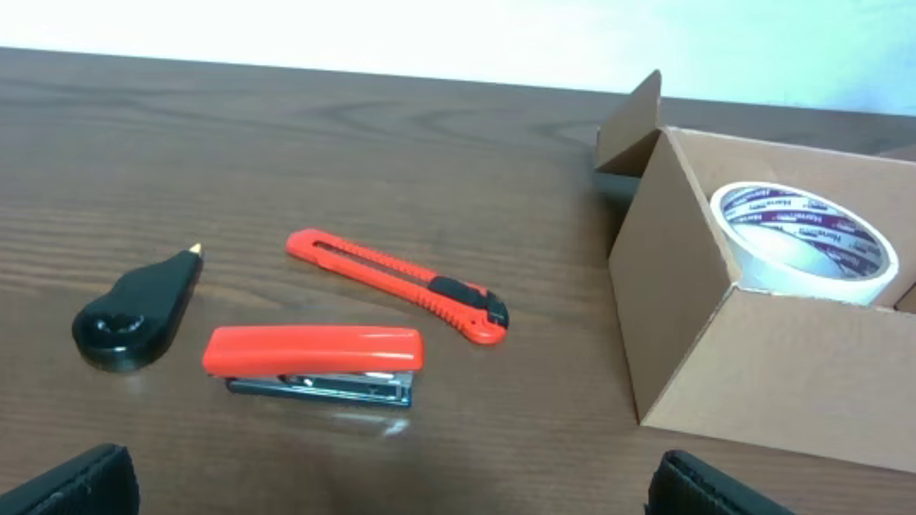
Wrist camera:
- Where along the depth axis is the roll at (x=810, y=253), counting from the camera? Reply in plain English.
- The range from the camera to the roll at (x=810, y=253) is 28.6 cm.
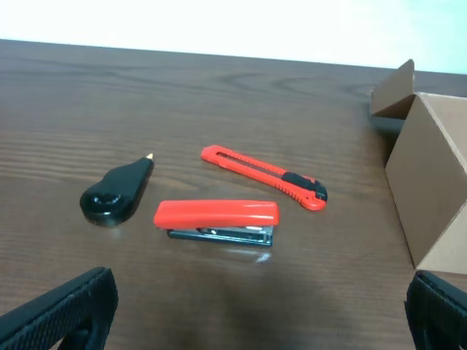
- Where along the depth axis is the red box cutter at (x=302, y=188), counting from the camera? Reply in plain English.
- The range from the camera to the red box cutter at (x=302, y=188) is 31.9 cm.
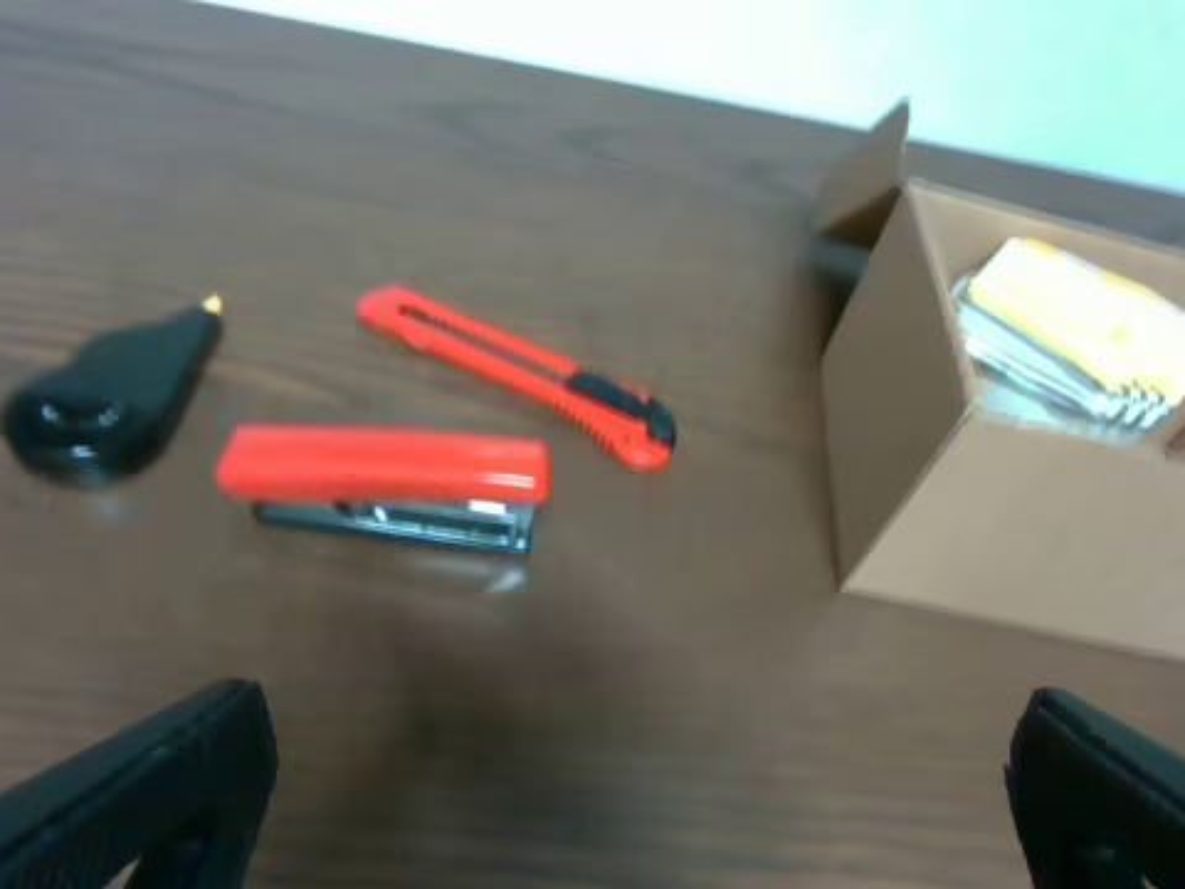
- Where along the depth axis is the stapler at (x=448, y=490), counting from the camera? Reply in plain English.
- The range from the camera to the stapler at (x=448, y=490) is 25.3 cm.
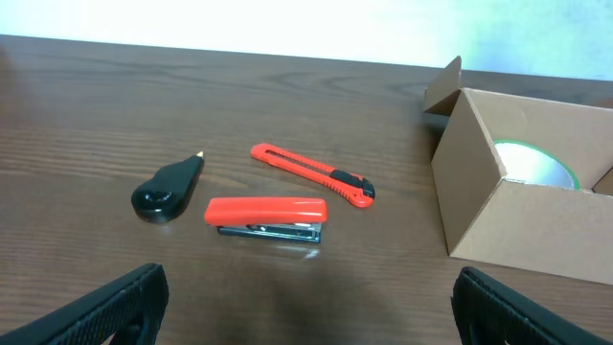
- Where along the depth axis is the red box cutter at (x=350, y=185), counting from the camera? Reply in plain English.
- The range from the camera to the red box cutter at (x=350, y=185) is 31.9 cm.
